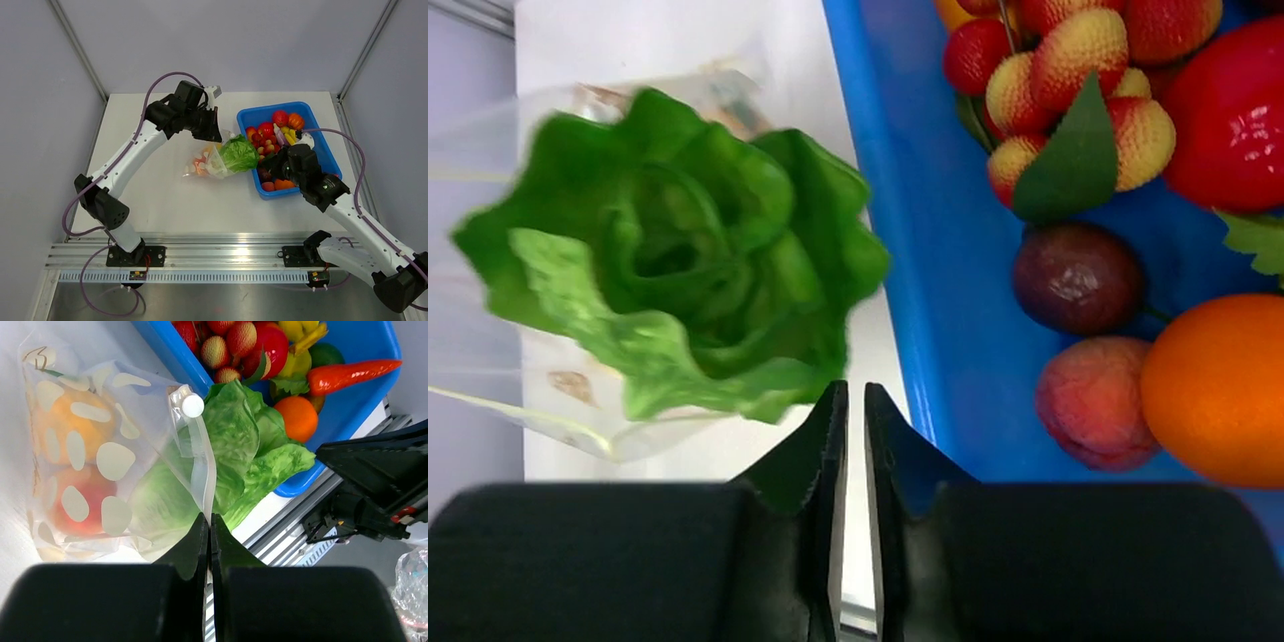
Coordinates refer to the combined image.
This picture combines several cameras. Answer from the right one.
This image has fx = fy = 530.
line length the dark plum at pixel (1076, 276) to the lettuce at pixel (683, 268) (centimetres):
17.7
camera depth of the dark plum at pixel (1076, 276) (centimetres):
24.8
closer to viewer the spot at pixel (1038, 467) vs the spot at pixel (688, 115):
spot at pixel (688, 115)
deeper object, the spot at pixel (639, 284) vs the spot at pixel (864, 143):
spot at pixel (864, 143)
